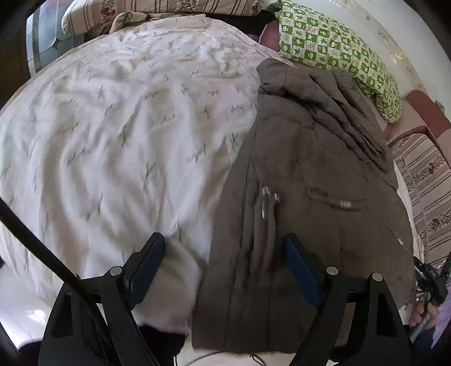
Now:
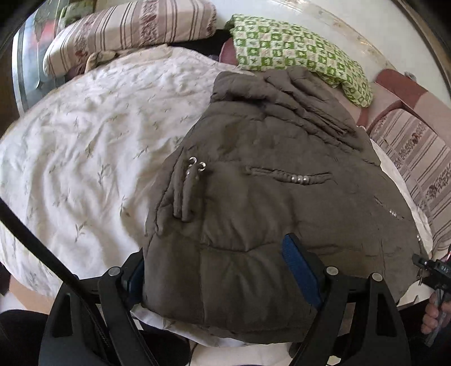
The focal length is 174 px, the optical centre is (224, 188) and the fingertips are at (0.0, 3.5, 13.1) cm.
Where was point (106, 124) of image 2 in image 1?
[144, 102]
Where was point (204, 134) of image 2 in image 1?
[272, 144]
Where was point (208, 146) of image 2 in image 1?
[277, 159]
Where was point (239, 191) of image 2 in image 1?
[306, 220]
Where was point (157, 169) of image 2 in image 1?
[217, 178]
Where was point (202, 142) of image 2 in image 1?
[270, 153]
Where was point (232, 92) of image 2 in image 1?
[286, 89]
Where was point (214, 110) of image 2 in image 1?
[272, 108]
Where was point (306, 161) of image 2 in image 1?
[348, 184]
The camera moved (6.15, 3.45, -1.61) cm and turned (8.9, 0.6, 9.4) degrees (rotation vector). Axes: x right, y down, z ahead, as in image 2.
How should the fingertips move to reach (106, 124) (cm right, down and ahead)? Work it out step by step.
In image 1: (144, 102)
Lens distortion: too large to triangulate
Depth ≈ 19.3 cm
Right of the camera ≈ -16.8 cm
Down from the camera ≈ -9.0 cm
From the fingertips = (right, down, depth) − fingertips = (-16.8, -9.0, 19.3) − (0.0, 3.5, 13.1) = (-16.8, -12.5, 6.2) cm
Would the fingertips close on that exact spot? no
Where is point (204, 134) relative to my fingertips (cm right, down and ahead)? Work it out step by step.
In image 1: (272, 144)
Lens distortion: small
Corrected for the turn = (272, 144) rotated by (-8.9, -0.6, -9.4) degrees = (263, 165)
Disparity in x = 263 − 204 = 59 px
Pixels from centre = 263 − 224 = 39 px
Depth = (focal length × move right − pixels from centre × move ahead) / disparity = (174 × 6.15 − 39 × (-1.61)) / 59 = (1070.1 − (-62.79)) / 59 = 1132.89 / 59 = 19.2 cm
Right of the camera ≈ -2.3 cm
Down from the camera ≈ -6.1 cm
From the fingertips = (right, down, depth) − fingertips = (-2.3, -6.1, 19.2) − (0.0, 3.5, 13.1) = (-2.3, -9.6, 6.1) cm
Would the fingertips close on that exact spot? no
